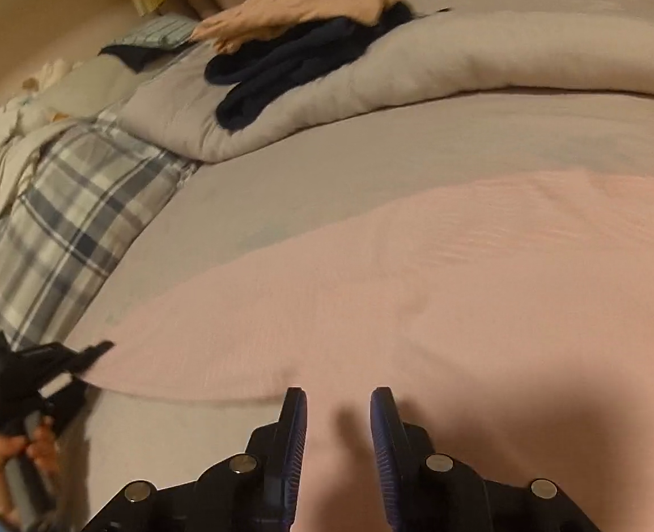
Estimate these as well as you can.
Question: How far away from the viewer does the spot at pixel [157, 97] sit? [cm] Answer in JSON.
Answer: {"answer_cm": 44.3}

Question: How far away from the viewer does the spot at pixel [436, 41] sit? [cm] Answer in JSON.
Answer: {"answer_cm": 26.6}

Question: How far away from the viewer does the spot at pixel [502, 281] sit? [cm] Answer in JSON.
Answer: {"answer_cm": 16.0}

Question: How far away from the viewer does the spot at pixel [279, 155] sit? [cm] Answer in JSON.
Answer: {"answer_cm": 41.8}

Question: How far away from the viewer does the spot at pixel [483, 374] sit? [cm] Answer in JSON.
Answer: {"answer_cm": 13.3}

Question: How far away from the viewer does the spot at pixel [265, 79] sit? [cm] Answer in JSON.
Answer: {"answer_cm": 38.8}

